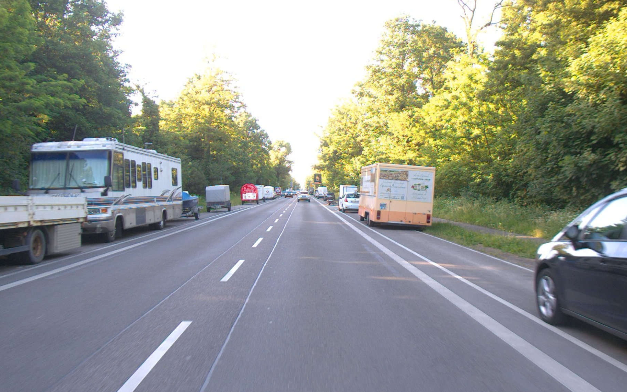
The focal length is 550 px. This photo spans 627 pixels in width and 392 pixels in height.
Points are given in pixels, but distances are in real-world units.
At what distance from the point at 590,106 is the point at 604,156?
167 centimetres

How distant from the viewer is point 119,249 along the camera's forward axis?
1530 cm

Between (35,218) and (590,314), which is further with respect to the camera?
(35,218)

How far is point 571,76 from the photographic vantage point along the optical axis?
19.2 m

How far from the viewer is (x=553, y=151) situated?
19990mm

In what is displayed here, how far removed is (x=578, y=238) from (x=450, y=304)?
2215 mm

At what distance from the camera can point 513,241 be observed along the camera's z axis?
646 inches

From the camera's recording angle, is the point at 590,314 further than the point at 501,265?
No

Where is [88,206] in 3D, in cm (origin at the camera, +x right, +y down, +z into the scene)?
(-605, 28, 1494)

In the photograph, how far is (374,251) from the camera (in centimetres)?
1436

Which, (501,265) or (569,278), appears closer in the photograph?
(569,278)

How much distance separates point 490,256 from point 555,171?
39.2 feet

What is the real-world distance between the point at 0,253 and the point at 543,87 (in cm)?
1893

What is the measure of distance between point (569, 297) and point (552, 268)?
59 centimetres

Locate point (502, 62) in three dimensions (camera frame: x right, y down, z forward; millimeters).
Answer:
(8302, -5565, 24203)

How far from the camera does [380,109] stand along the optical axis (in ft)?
205

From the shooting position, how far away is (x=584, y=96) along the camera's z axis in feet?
62.6

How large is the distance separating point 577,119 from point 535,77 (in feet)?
10.9

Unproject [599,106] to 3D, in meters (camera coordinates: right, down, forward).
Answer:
(9.60, -2.87, 18.54)

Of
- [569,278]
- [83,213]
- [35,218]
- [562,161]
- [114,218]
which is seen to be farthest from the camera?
[562,161]

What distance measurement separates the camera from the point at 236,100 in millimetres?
70990

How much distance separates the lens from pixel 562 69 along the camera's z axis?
19652 millimetres

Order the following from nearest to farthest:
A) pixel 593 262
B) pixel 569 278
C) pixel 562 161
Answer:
1. pixel 593 262
2. pixel 569 278
3. pixel 562 161
